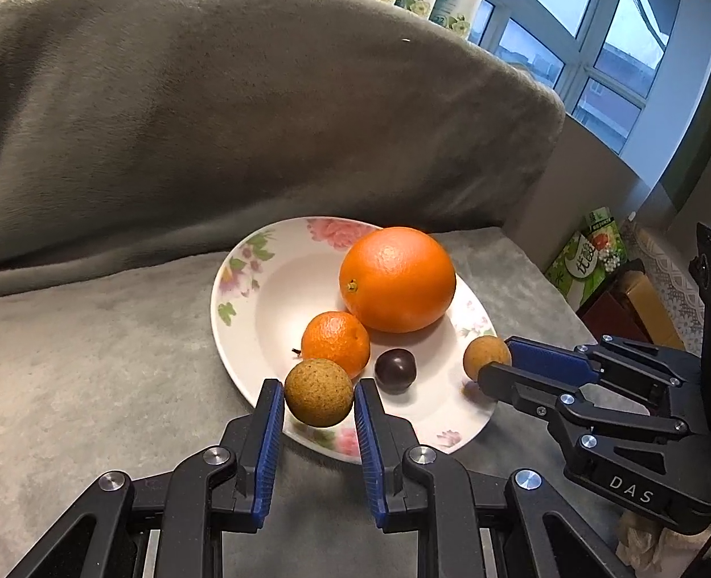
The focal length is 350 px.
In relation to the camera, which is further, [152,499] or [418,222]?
[418,222]

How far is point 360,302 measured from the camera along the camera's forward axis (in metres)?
0.196

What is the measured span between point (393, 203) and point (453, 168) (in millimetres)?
71

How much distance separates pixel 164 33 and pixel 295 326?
180 millimetres

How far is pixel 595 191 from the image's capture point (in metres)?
0.553

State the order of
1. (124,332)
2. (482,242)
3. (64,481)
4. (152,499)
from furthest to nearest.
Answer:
(482,242) → (124,332) → (64,481) → (152,499)

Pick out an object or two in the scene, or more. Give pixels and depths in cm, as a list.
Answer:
- flowered white plate [247, 319]: 17.8 cm
- brown longan [318, 392]: 11.3 cm
- dark round fruit [395, 369]: 18.8 cm
- grey-covered backrest [156, 120]: 14.5 cm
- small mandarin [335, 342]: 17.3 cm

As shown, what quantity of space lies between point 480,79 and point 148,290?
0.983 ft

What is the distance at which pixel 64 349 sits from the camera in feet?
0.463

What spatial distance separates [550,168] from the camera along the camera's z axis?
0.420m

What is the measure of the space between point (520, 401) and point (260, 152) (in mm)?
203

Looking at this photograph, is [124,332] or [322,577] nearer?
[322,577]

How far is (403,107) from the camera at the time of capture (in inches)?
9.16

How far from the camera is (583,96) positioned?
1402 mm

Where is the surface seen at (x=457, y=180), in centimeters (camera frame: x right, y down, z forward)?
(10.1, -10.6, 32.2)

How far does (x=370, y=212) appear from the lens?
294 millimetres

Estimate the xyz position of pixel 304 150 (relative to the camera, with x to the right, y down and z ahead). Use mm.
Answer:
(-33, -94, 222)

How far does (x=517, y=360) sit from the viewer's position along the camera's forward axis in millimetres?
182
